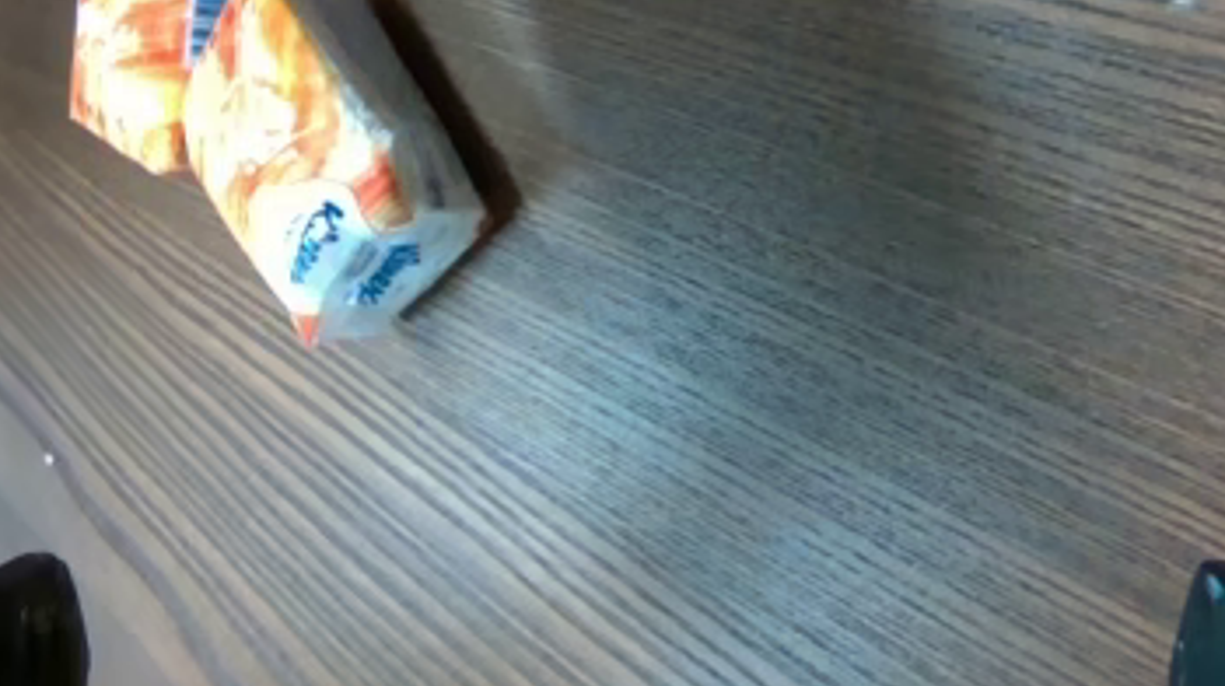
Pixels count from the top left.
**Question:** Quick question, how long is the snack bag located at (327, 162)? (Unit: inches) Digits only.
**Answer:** 3.0

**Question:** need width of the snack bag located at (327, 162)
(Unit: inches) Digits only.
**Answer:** 2.0

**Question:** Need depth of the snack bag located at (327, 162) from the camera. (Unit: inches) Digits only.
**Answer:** 9.1

